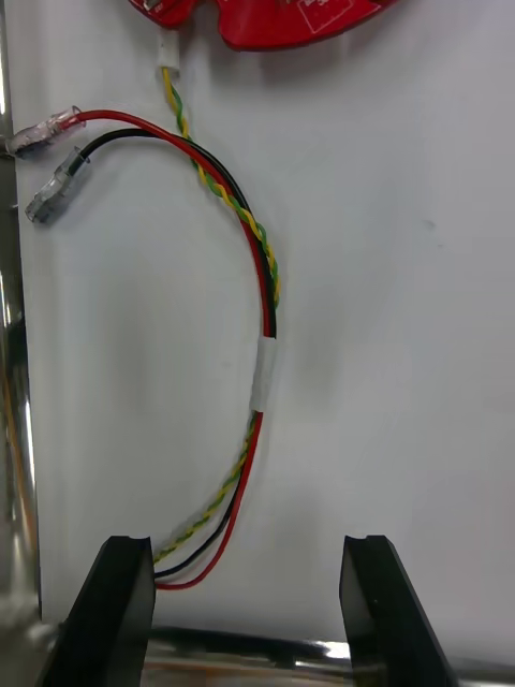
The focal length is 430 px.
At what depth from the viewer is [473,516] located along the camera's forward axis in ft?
0.469

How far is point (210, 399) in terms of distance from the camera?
0.435 ft

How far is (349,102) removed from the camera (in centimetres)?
10.6

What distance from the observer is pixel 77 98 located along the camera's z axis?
108mm

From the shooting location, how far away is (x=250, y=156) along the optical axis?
111mm

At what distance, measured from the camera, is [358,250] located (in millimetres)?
117

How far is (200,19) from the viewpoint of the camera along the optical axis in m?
0.102

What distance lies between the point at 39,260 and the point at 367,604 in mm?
120

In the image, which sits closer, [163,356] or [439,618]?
[163,356]

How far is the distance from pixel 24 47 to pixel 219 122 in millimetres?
52

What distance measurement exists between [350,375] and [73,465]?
0.096 m

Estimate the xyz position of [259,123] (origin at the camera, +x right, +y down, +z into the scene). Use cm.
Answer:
(0.3, -5.6, 10.8)

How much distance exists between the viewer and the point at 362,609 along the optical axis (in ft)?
0.292

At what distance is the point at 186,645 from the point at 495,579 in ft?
0.383

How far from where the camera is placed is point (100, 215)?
116mm

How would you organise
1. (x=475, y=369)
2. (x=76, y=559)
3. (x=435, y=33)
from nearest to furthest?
(x=435, y=33)
(x=475, y=369)
(x=76, y=559)

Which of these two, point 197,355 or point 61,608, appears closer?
point 197,355

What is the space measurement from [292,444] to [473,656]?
4.55 inches

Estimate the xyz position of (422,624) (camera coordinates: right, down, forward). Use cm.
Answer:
(3.4, 5.4, 8.1)

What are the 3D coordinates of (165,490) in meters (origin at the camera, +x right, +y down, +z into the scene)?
(-0.028, 0.050, 0.143)

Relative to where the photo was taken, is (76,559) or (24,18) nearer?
(24,18)

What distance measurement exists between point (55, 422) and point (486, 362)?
13.6 centimetres

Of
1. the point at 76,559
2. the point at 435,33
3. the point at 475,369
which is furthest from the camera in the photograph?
the point at 76,559
